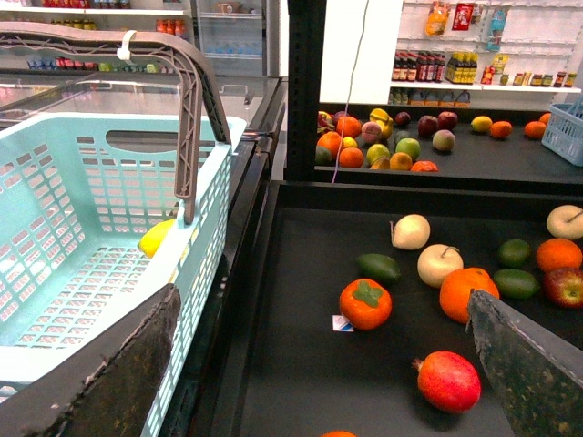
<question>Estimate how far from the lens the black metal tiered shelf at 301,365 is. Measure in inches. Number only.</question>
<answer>21.7</answer>
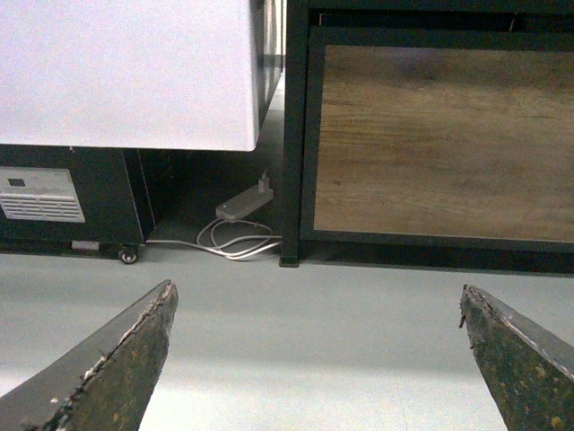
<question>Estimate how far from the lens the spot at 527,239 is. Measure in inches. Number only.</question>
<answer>34.3</answer>
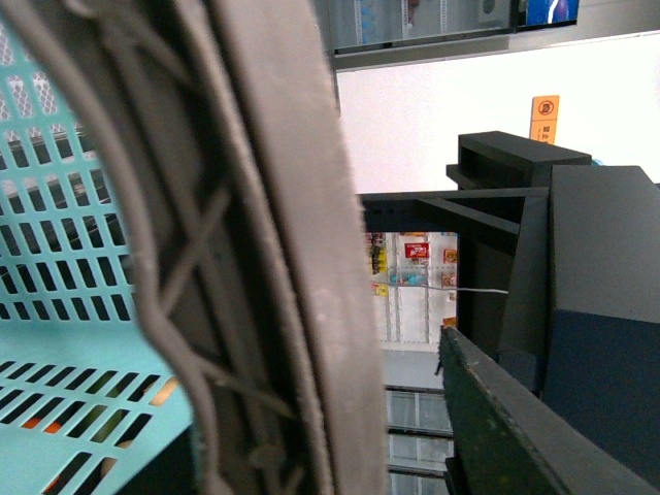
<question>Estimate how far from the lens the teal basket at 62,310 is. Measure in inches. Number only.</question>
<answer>11.3</answer>
